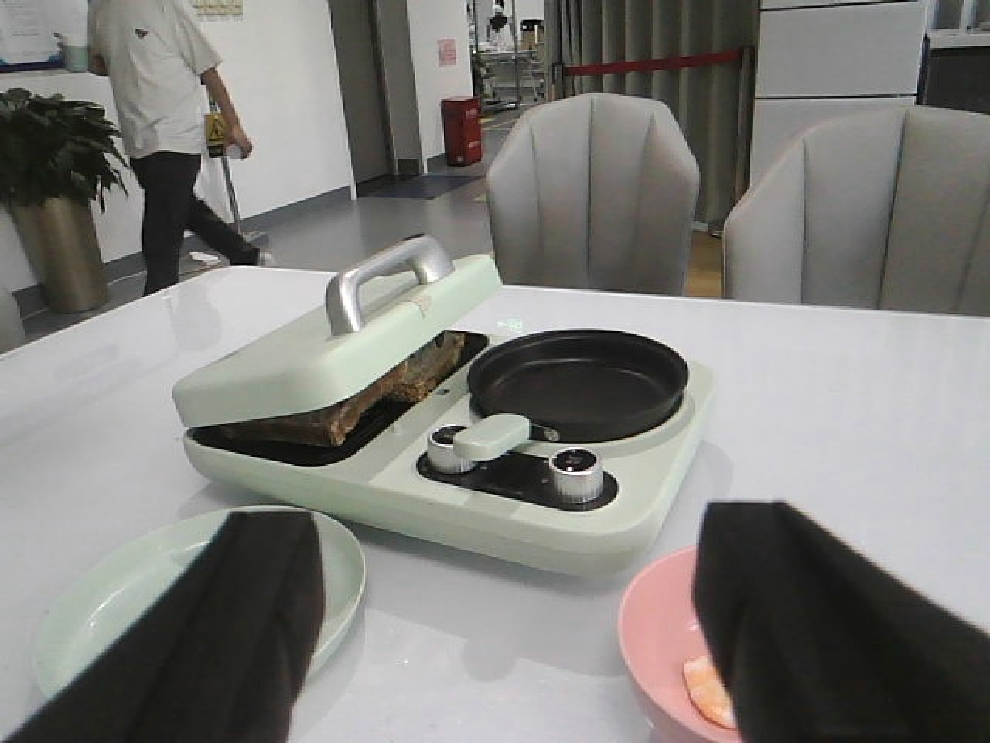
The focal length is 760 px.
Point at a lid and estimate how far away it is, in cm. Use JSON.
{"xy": [314, 362], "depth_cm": 47.6}
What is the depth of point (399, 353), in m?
0.524
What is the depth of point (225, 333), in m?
0.932
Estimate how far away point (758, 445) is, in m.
0.605
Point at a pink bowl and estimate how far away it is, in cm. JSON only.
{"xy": [661, 635], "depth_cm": 38.1}
